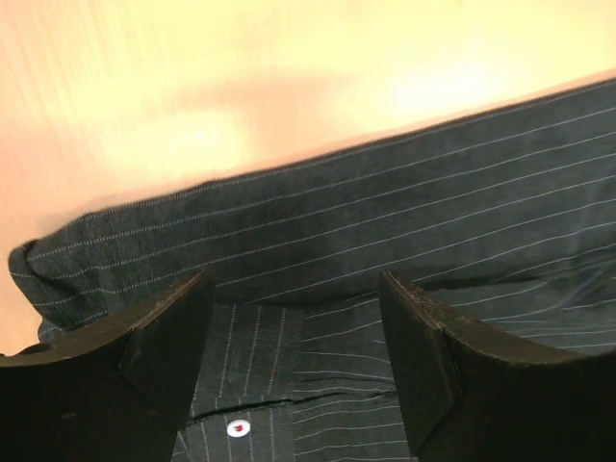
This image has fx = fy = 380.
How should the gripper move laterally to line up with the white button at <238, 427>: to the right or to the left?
left
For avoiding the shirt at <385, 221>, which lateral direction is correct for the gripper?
left
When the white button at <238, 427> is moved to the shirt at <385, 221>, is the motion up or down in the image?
up
